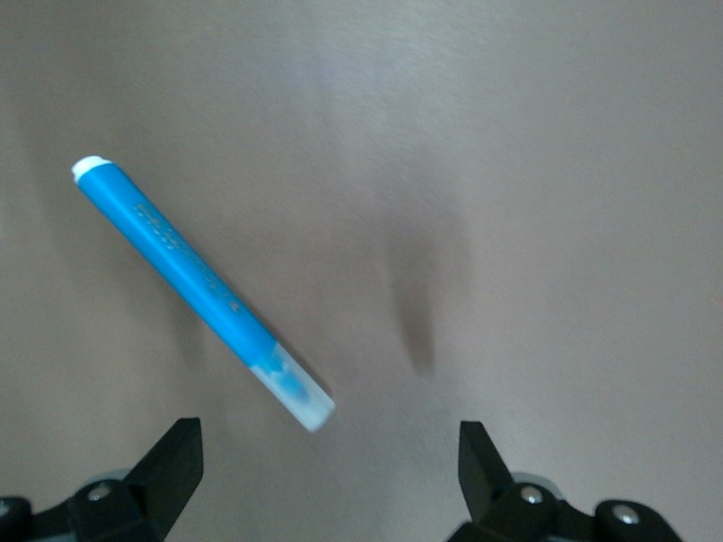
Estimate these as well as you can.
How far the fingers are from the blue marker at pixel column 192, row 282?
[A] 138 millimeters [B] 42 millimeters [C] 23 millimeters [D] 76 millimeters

D

